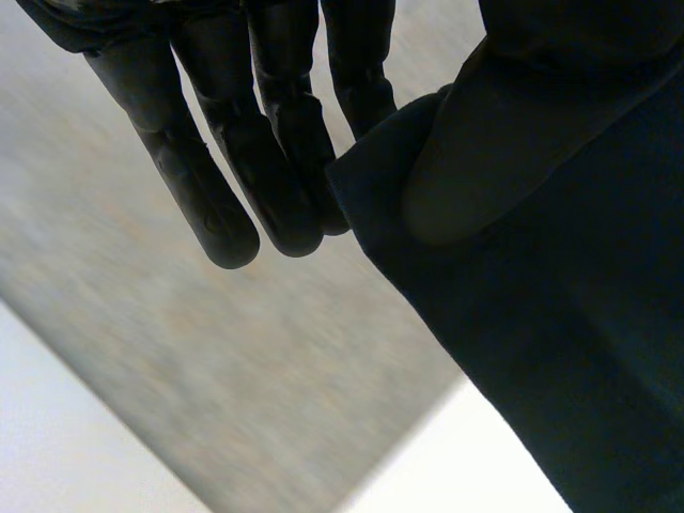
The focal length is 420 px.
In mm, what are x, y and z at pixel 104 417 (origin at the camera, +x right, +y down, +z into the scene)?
(-383, 252, 667)

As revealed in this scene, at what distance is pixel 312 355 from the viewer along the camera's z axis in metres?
0.726

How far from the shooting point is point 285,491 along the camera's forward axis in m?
0.706

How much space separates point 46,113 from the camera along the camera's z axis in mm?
684

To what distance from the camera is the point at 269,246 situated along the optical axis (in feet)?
2.382

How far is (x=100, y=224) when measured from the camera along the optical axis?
0.688 m

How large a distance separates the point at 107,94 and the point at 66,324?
1.268 ft

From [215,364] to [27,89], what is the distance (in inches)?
21.59

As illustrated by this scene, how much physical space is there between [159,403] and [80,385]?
12.7 centimetres

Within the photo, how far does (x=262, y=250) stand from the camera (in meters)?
0.724

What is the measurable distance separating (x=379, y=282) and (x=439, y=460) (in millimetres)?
299

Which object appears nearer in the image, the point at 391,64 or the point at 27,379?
the point at 27,379

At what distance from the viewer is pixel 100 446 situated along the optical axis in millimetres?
644

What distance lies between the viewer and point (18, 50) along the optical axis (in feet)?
2.248

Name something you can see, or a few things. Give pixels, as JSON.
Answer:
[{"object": "shorts", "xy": [576, 322]}]

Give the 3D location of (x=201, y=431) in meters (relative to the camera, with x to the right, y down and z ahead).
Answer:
(-0.235, 0.285, 0.693)
